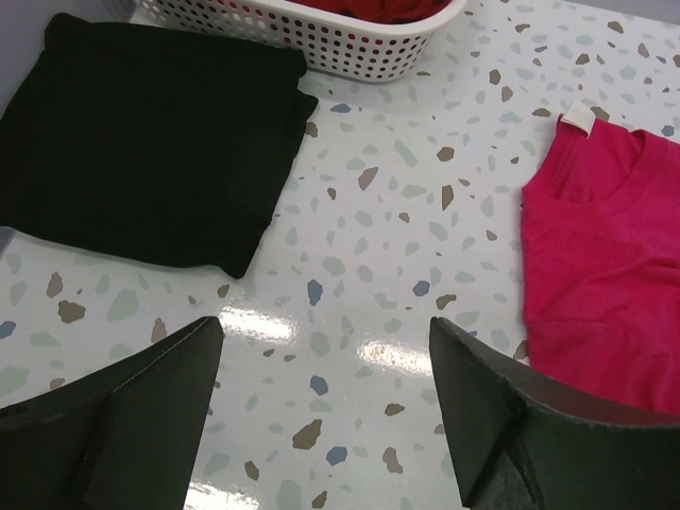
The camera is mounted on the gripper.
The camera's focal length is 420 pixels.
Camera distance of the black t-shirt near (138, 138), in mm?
352
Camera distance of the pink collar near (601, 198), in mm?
371
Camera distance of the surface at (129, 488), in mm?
84
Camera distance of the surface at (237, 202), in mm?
339
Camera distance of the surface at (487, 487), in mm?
92
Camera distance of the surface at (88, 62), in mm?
373
